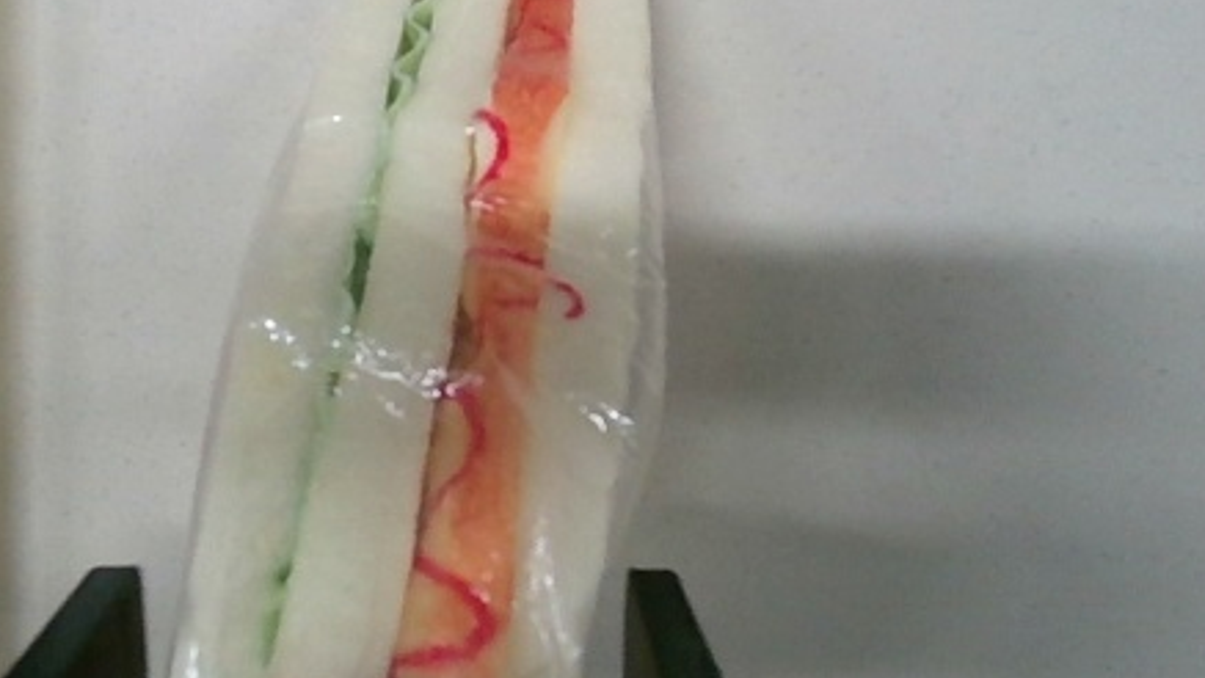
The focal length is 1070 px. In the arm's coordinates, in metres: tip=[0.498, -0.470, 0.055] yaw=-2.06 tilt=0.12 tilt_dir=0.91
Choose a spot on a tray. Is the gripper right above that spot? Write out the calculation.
Tray: at (1016, 4)
Where the gripper would land: (391, 604)
Error right in the picture ≈ 0.105 m
Error up in the picture ≈ 0.092 m
Picture right, in the arm's axes = (cos(yaw), sin(yaw)) = (cos(-2.06), sin(-2.06)) = (-0.470, -0.883)
Picture up, in the arm's axes = (-sin(yaw), cos(yaw)) = (0.883, -0.470)
Move = error right × picture right + error up × picture up = 0.105 × (-0.470, -0.883) + 0.092 × (0.883, -0.470) = (0.032, -0.136) m
Goal = tip + move = (0.498, -0.470) + (0.032, -0.136) = (0.530, -0.606) m
Distance to move = √(0.032² + (-0.136)²) = 0.140 m
Lined up (within 0.02 m)? 0.140 ≥ 0.02, so no
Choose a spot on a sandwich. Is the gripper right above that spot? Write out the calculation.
Sandwich: at (439, 387)
Where the gripper would land: (391, 604)
Error right in the picture ≈ 0.012 m
Error up in the picture ≈ 0.041 m
Picture right, in the arm's axes = (cos(yaw), sin(yaw)) = (cos(-2.06), sin(-2.06)) = (-0.470, -0.883)
Picture up, in the arm's axes = (-sin(yaw), cos(yaw)) = (0.883, -0.470)
Move = error right × picture right + error up × picture up = 0.012 × (-0.470, -0.883) + 0.041 × (0.883, -0.470) = (0.031, -0.030) m
Goal = tip + move = (0.498, -0.470) + (0.031, -0.030) = (0.529, -0.500) m
Distance to move = √(0.031² + (-0.030)²) = 0.043 m
Lined up (within 0.02 m)? 0.043 ≥ 0.02, so no
